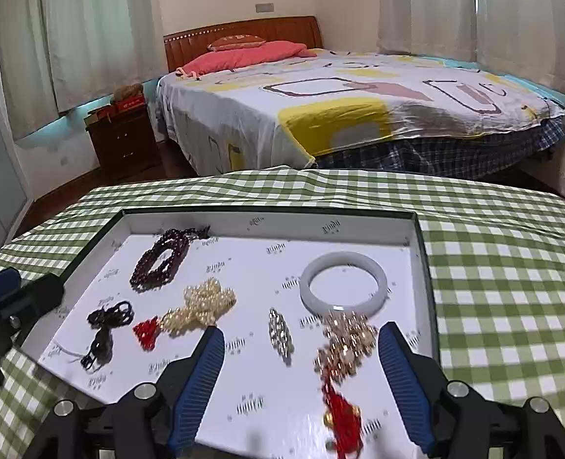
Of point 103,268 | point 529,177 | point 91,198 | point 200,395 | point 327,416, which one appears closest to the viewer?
point 200,395

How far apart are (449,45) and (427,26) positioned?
19.4 cm

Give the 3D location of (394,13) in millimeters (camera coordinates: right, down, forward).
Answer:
(696, -1440, 1496)

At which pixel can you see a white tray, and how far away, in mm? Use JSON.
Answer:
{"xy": [270, 220], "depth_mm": 288}

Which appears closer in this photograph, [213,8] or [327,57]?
[327,57]

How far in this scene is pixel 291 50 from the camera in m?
1.877

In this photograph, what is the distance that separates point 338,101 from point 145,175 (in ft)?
5.790

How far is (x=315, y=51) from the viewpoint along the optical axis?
2.187 meters

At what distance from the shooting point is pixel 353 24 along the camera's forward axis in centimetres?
196.2

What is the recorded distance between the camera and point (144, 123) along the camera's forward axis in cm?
184.0

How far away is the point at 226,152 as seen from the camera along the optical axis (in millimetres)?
711

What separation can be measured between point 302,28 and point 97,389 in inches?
114.22

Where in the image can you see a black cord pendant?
[105, 327]

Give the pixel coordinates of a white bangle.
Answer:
(343, 283)

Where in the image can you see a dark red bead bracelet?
(160, 259)

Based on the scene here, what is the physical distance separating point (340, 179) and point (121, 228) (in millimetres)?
301

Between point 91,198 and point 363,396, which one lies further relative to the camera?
point 91,198

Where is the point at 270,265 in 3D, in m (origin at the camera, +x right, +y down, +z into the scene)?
(-0.010, 0.031, 0.264)

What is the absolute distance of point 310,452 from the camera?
5.23 inches

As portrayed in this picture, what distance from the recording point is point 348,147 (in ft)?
1.654

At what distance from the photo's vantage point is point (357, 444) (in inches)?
4.99
